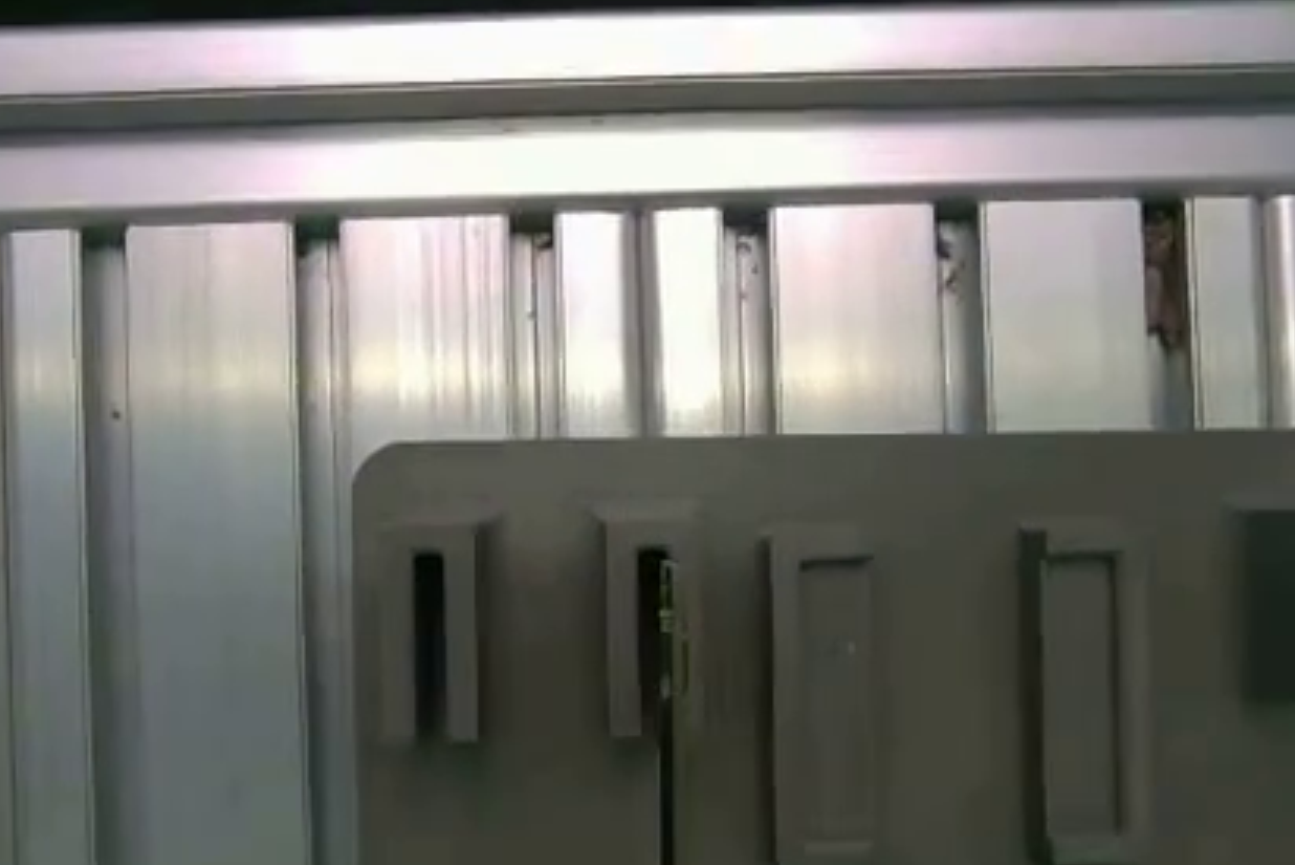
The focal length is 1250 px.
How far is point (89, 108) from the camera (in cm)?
22.9
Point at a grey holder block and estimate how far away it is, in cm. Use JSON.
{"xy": [1082, 564], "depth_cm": 21.6}
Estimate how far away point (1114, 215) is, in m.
0.234
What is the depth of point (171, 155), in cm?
23.1
